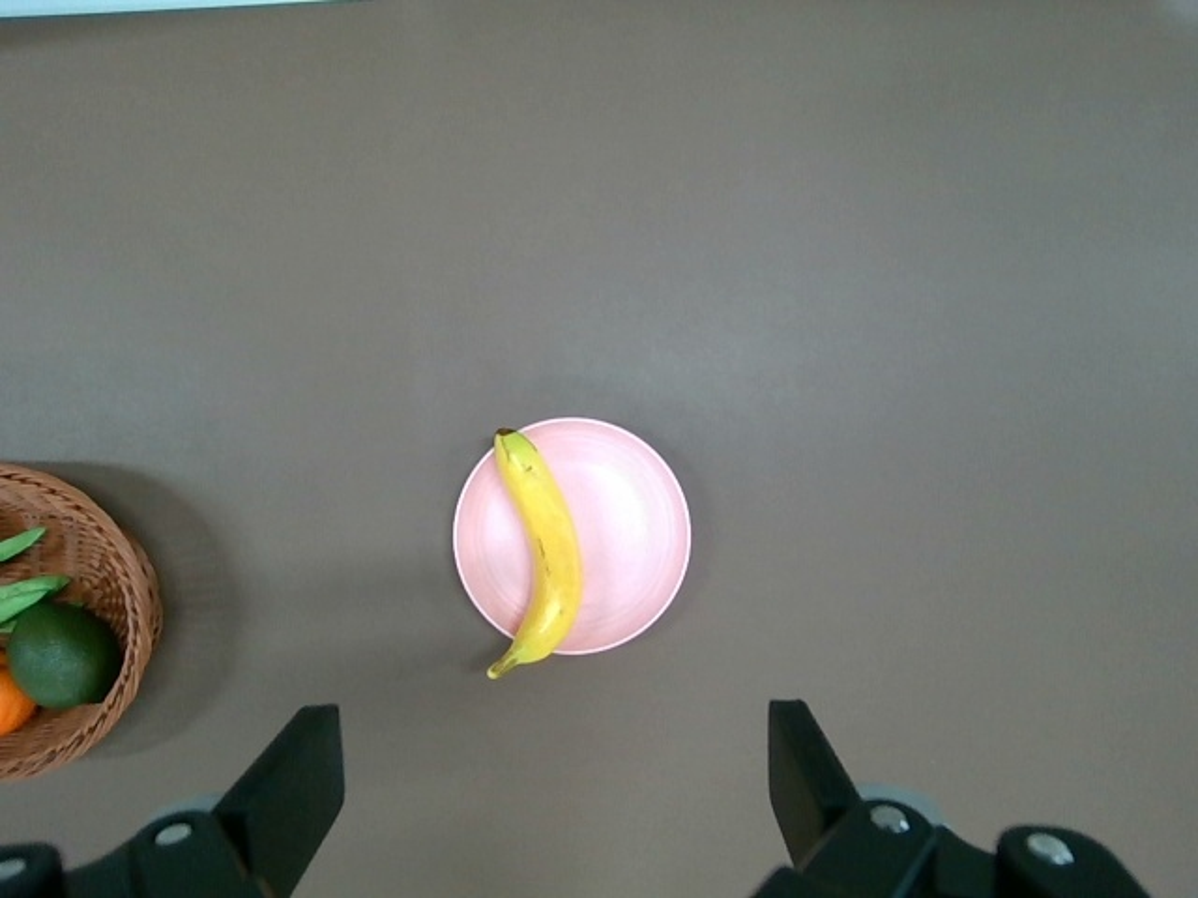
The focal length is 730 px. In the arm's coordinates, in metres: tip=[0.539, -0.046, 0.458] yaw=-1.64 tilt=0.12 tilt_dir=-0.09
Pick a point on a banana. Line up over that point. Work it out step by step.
Banana: at (551, 534)
Where the gripper would land: (585, 522)
Gap right in the image ≈ -0.028 m
Gap up in the image ≈ -0.007 m
Image right, in the arm's axes = (cos(yaw), sin(yaw)) = (cos(-1.64), sin(-1.64)) = (-0.069, -0.998)
Image up, in the arm's axes = (-sin(yaw), cos(yaw)) = (0.998, -0.069)
Move = gap right * image right + gap up * image up = -0.028 * (-0.069, -0.998) + (-0.007) * (0.998, -0.069) = (-0.005, 0.028) m
Goal = tip + move = (0.539, -0.046) + (-0.005, 0.028) = (0.534, -0.018) m
Length of the move = sqrt((-0.005)^2 + 0.028^2) = 0.028 m
Lined up to begin with (within 0.02 m)? 0.028 >= 0.02, so no
